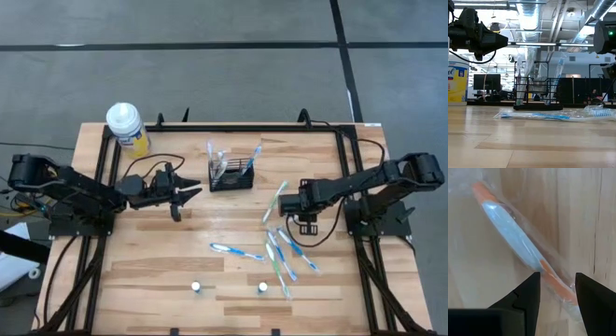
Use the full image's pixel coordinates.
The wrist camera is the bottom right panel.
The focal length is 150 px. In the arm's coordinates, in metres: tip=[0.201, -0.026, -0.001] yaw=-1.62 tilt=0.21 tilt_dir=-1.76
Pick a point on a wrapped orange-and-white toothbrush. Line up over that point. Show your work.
Wrapped orange-and-white toothbrush: pixel (511, 228)
Where the gripper would land: (553, 269)
Offset right in the picture: about -0.031 m
Offset up in the picture: about 0.036 m
Picture right, in the arm's axes = (cos(yaw), sin(yaw)) = (cos(-1.62), sin(-1.62)) = (-0.049, -0.999)
Picture up, in the arm's axes = (-sin(yaw), cos(yaw)) = (0.999, -0.049)
Move = offset right * picture right + offset up * picture up = -0.031 * (-0.049, -0.999) + 0.036 * (0.999, -0.049) = (0.037, 0.029) m
Goal = tip + move = (0.201, -0.026) + (0.037, 0.029) = (0.238, 0.003) m
Distance to move = sqrt(0.037^2 + 0.029^2) = 0.047 m
Lined up to begin with (within 0.02 m)? 0.047 >= 0.02, so no
